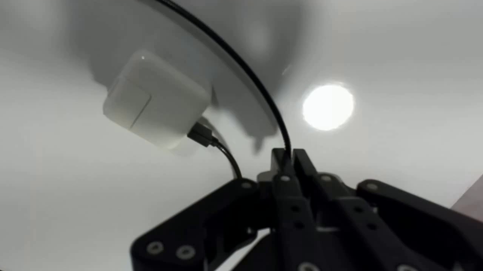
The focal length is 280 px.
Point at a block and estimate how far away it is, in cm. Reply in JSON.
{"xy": [159, 102], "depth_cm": 14.3}
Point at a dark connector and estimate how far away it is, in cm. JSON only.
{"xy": [201, 134], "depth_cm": 17.5}
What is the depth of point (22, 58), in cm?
15.5
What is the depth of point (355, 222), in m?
0.091
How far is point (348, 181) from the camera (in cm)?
22.8
